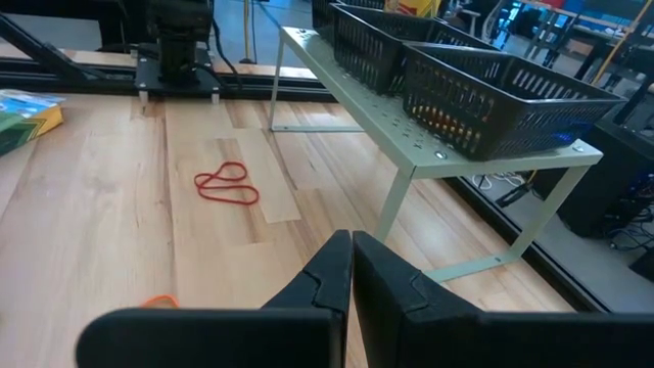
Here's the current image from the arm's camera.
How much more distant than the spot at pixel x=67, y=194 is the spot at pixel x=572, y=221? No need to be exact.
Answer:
69 inches
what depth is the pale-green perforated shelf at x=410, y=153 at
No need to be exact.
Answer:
9 inches
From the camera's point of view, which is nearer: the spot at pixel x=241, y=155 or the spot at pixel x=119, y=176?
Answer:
The spot at pixel x=119, y=176
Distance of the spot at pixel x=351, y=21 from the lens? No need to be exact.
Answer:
13 inches
